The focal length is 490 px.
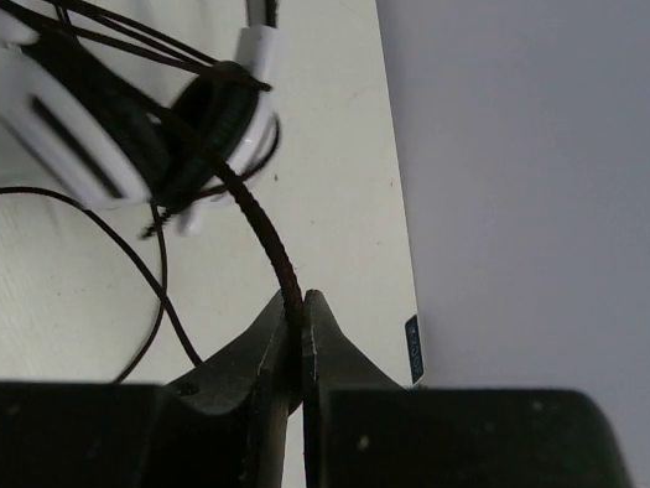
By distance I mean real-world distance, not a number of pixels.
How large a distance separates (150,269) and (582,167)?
449 mm

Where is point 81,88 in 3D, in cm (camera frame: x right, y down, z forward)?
(-11.4, -7.2, 22.3)

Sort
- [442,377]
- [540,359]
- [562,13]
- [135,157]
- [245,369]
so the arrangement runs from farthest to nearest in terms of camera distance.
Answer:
[442,377] → [540,359] → [562,13] → [135,157] → [245,369]

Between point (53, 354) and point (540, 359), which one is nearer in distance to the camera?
point (53, 354)

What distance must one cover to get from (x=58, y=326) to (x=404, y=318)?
0.476 m

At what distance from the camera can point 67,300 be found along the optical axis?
1.196 feet

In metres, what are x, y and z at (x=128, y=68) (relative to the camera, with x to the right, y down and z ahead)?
(-0.156, -0.139, 0.380)

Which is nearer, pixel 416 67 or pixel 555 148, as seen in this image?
pixel 555 148

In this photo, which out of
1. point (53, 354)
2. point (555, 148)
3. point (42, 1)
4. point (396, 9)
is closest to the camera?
point (42, 1)

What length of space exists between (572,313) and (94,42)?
1.885 feet

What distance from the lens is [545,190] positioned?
0.551 metres

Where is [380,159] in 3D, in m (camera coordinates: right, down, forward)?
(0.072, -0.110, 0.632)

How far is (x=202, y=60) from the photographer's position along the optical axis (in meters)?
0.425

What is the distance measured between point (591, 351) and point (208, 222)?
0.476 m

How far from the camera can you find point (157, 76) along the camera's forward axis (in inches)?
15.70

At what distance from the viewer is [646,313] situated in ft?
1.733

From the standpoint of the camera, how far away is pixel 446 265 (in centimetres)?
68.0

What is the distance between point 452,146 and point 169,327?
399 mm

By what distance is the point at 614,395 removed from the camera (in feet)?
1.929

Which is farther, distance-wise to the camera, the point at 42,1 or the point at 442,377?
the point at 442,377

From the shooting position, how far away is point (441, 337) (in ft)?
2.415

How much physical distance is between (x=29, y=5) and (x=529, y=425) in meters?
0.404

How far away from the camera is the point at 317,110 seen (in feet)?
1.768
